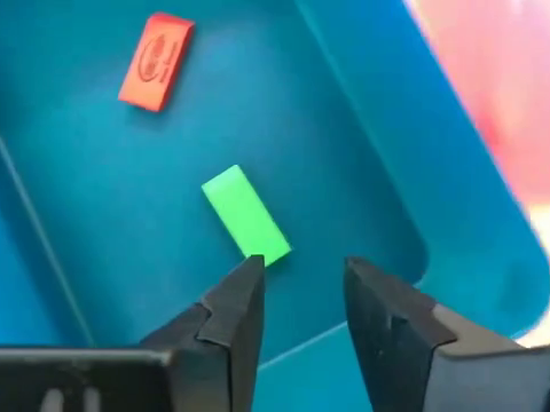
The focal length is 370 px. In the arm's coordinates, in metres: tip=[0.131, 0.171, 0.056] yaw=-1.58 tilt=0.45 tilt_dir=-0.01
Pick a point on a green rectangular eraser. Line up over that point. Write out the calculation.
Green rectangular eraser: pixel (245, 215)
Going straight down, the gripper lands at: (298, 263)
Gap right in the image ≈ -0.024 m
Gap up in the image ≈ 0.023 m
Image right, in the arm's axes = (cos(yaw), sin(yaw)) = (cos(-1.58), sin(-1.58)) = (-0.009, -1.000)
Image up, in the arm's axes = (-sin(yaw), cos(yaw)) = (1.000, -0.009)
Move = gap right × image right + gap up × image up = -0.024 × (-0.009, -1.000) + 0.023 × (1.000, -0.009) = (0.023, 0.024) m
Target = tip + move = (0.131, 0.171) + (0.023, 0.024) = (0.154, 0.195) m
Distance to move = √(0.023² + 0.024²) = 0.033 m
Lined up before moving (within 0.02 m)? 0.033 ≥ 0.02, so no
